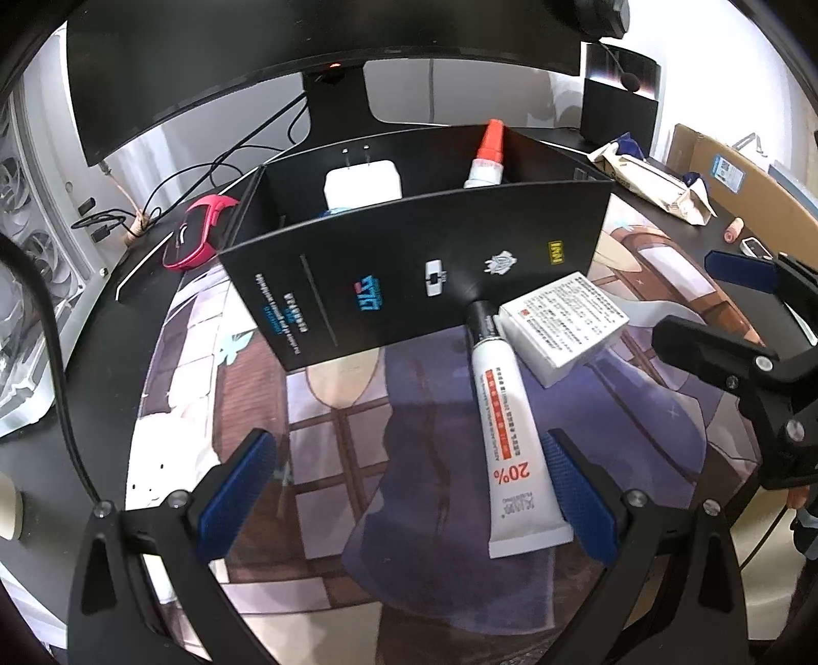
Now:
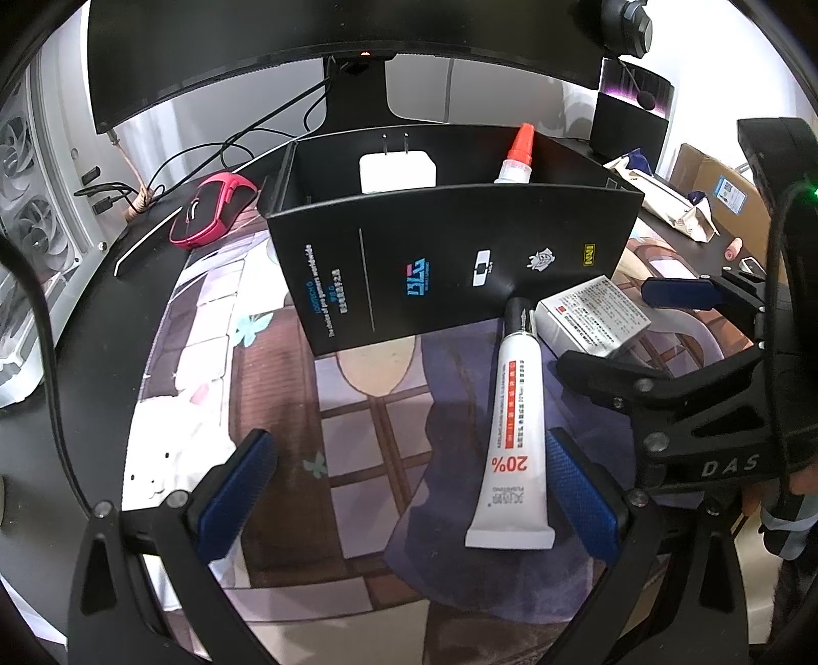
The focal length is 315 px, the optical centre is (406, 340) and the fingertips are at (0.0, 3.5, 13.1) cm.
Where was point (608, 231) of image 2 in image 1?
[576, 226]
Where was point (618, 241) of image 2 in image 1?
[589, 235]
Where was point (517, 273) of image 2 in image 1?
[479, 279]
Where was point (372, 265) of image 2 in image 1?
[323, 286]
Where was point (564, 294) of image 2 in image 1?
[529, 296]
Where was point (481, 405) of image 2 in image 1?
[441, 414]
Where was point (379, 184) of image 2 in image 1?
[344, 200]
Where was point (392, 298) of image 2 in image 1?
[349, 314]
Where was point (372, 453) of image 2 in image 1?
[333, 463]
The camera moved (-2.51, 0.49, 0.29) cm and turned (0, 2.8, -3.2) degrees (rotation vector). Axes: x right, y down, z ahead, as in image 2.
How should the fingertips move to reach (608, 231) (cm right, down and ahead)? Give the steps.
In image 1: (576, 226)
Lens distortion: too large to triangulate
Estimated depth ≈ 12.9 cm
Right of the camera ≈ 10.2 cm
Down from the camera ≈ -5.5 cm
Offset = (right, down, depth) - fingertips = (10.2, -5.5, 12.9) - (0.0, 3.5, 13.1) = (10.2, -9.0, -0.2) cm
Between the fingers? no
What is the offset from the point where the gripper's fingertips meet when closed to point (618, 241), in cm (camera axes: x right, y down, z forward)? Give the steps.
In image 1: (589, 235)
Lens distortion: too large to triangulate
Estimated depth ≈ 13.6 cm
Right of the camera ≈ 11.5 cm
Down from the camera ≈ -5.4 cm
Offset = (right, down, depth) - fingertips = (11.5, -5.4, 13.6) - (0.0, 3.5, 13.1) = (11.5, -8.9, 0.5) cm
Between the fingers? no
